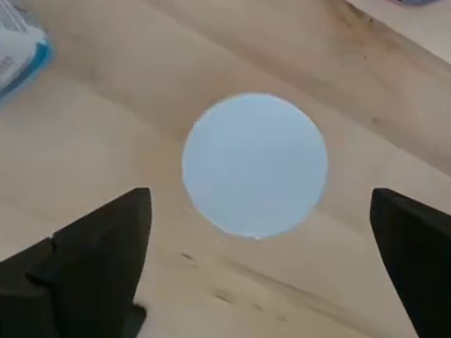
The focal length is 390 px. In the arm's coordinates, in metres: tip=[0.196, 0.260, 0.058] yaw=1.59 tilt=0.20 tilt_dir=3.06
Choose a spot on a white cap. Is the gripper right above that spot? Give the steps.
White cap: pixel (253, 149)
Going straight down, the gripper lands at: (265, 200)
Error right in the image ≈ -0.004 m
Error up in the image ≈ 0.015 m
Image right, in the arm's axes = (cos(yaw), sin(yaw)) = (cos(1.59), sin(1.59)) = (-0.019, 1.000)
Image up, in the arm's axes = (-sin(yaw), cos(yaw)) = (-1.000, -0.019)
Move = error right × image right + error up × image up = -0.004 × (-0.019, 1.000) + 0.015 × (-1.000, -0.019) = (-0.015, -0.004) m
Goal = tip + move = (0.196, 0.260) + (-0.015, -0.004) = (0.181, 0.256) m
Length of the move = √((-0.015)² + (-0.004)²) = 0.016 m
Lined up (within 0.02 m)? 0.016 < 0.02, so yes
